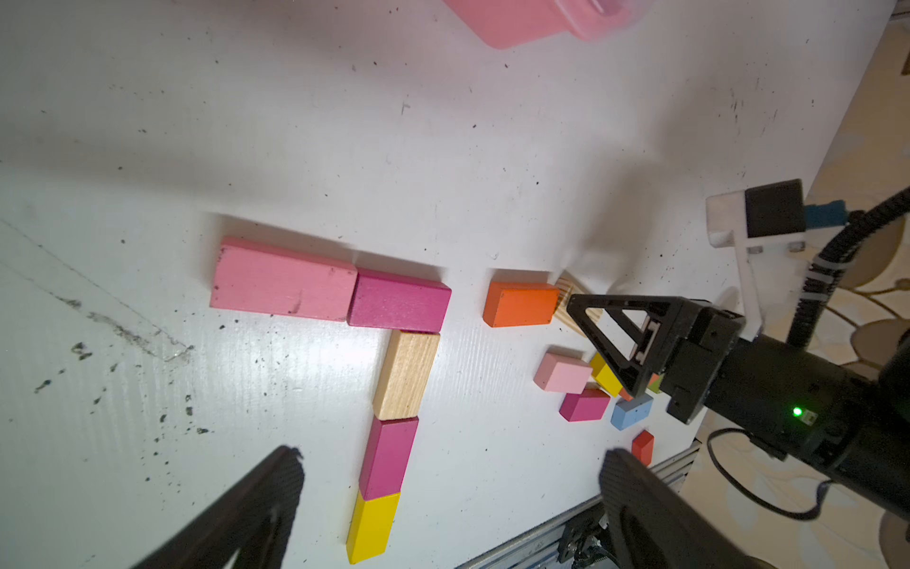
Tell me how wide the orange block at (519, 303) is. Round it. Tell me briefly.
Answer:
My estimate is 3 centimetres.
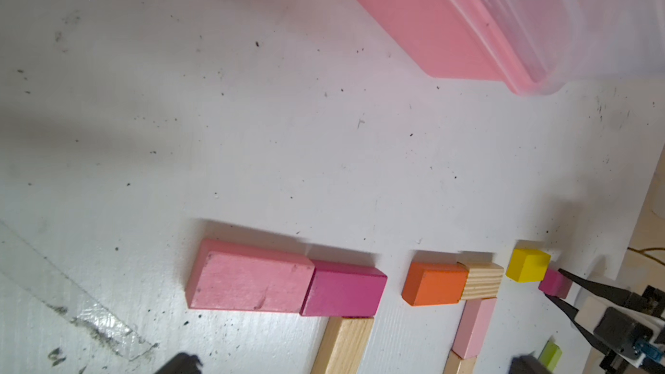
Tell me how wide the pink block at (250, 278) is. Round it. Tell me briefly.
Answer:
My estimate is 3 centimetres.
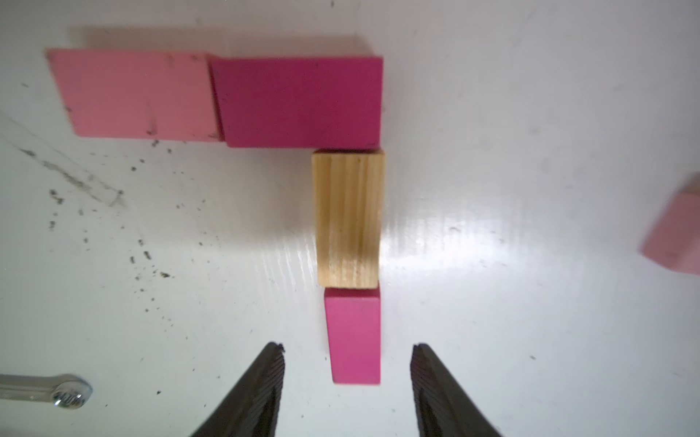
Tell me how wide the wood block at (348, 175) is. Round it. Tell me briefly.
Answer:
My estimate is 3 centimetres.
